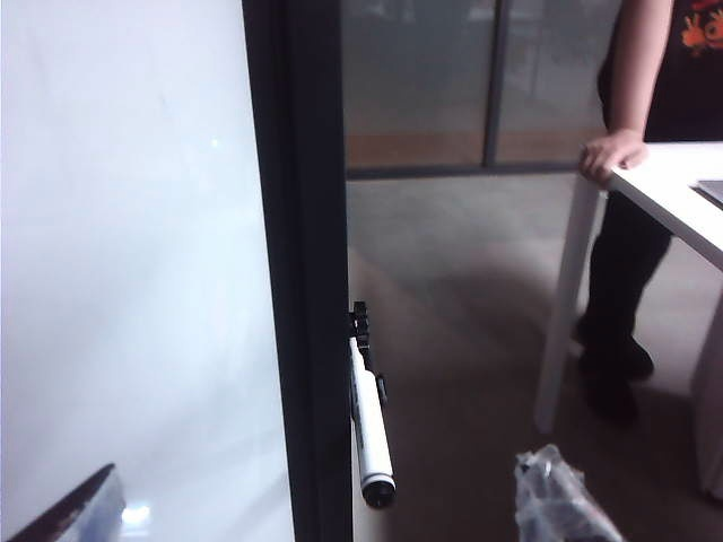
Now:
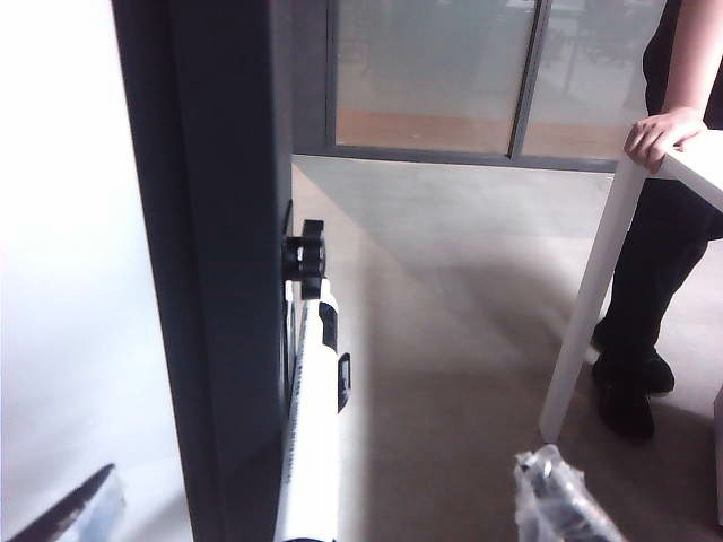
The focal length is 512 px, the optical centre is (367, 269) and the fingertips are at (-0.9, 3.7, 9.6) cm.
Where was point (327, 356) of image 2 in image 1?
[369, 377]
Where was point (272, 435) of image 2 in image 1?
[346, 428]
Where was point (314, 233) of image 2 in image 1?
[361, 311]
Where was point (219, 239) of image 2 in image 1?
[319, 323]
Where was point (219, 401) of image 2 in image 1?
[316, 409]
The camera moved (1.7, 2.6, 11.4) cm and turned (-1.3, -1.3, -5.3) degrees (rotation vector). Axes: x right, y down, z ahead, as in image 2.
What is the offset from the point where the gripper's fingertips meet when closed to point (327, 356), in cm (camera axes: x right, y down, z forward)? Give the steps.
Match in image 1: (369, 377)
Lens distortion: small
With the camera's turn undone = (369, 377) rotated by (1.3, 1.3, 5.3) degrees = (371, 365)
Parallax in x = 371 − 327 = 44 px
Pixels from centre = 371 − 367 = 4 px
Depth = (focal length × move right − pixels from centre × move ahead) ÷ parallax = (512 × 1.7 − 4 × 11.4) ÷ 44 = (870.4 − 45.6) ÷ 44 = 824.8 ÷ 44 = 18.7 cm
Right of the camera = (x − centre x) × depth ÷ focal length = (327 − 367) × 18.7 ÷ 512 = -1.5 cm
Down from the camera = (y − centre y) × depth ÷ focal length = (356 − 269) × 18.7 ÷ 512 = 3.2 cm
From the fingertips = (right, down, depth) − fingertips = (-1.5, 3.2, 18.7) − (-0.9, 3.7, 9.6) = (-0.6, -0.5, 9.1) cm
Would closing now pinch that exact spot? no
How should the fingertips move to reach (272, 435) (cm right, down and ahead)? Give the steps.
Match in image 1: (346, 428)
Lens distortion: small
With the camera's turn undone = (346, 428) rotated by (1.3, 1.3, 5.3) degrees = (344, 413)
Parallax in x = 344 − 272 = 72 px
Pixels from centre = 344 − 367 = -23 px
Depth = (focal length × move right − pixels from centre × move ahead) ÷ parallax = (512 × 1.7 − (-23) × 11.4) ÷ 72 = (870.4 − (-262.2)) ÷ 72 = 1132.6 ÷ 72 = 15.7 cm
Right of the camera = (x − centre x) × depth ÷ focal length = (272 − 367) × 15.7 ÷ 512 = -2.9 cm
Down from the camera = (y − centre y) × depth ÷ focal length = (435 − 269) × 15.7 ÷ 512 = 5.1 cm
From the fingertips = (right, down, depth) − fingertips = (-2.9, 5.1, 15.7) − (-0.9, 3.7, 9.6) = (-2.0, 1.4, 6.1) cm
Would closing now pinch that exact spot? no
